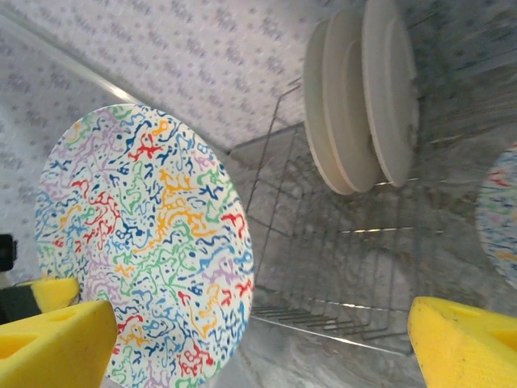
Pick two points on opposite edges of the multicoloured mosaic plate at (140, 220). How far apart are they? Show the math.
True size ≈ 24.3 cm
Opposite edges: (73, 125), (223, 364)
Apparent size = √((223 - 73)² + (364 - 125)²) = 282 px
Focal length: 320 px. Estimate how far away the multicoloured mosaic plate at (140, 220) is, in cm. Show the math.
Distance = focal length · true size / apparent size = 320 · 24.3 / 282 = 27.6 cm
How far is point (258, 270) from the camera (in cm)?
65.7
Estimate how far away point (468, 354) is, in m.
0.07
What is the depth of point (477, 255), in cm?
37.4
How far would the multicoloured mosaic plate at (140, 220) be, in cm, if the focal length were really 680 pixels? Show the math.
Distance = focal length · true size / apparent size = 680 · 24.3 / 282 = 58.6 cm
